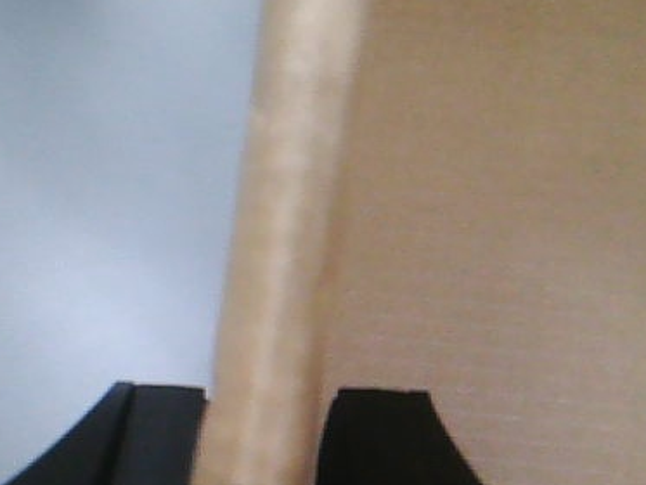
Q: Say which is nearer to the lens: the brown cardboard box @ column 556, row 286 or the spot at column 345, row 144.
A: The spot at column 345, row 144.
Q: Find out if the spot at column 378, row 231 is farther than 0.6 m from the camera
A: Nope.
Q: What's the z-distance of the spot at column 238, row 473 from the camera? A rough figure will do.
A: 8 cm.
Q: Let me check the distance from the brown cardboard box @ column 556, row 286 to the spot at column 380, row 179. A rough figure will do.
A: 7 cm.
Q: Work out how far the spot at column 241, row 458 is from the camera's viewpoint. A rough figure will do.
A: 8 cm.
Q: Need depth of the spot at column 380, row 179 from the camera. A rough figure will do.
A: 32 cm.
